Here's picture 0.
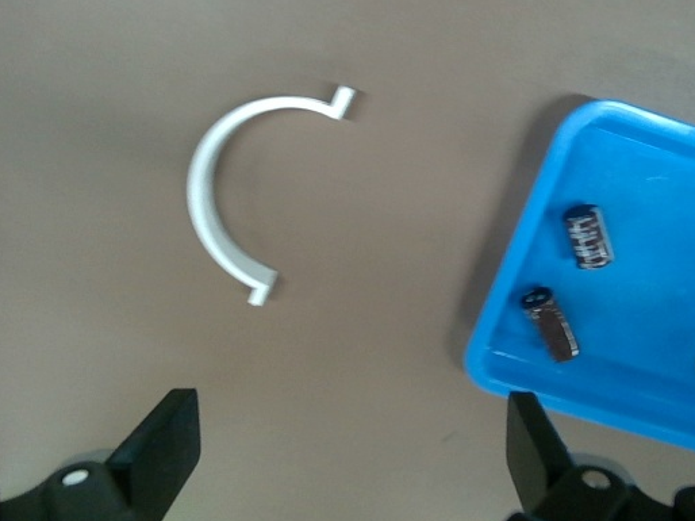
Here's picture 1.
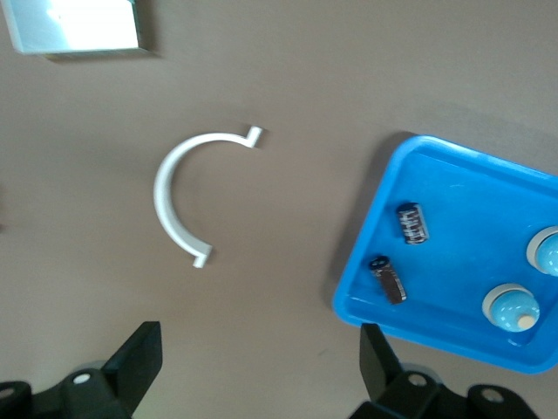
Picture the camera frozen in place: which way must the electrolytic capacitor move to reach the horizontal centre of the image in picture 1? left
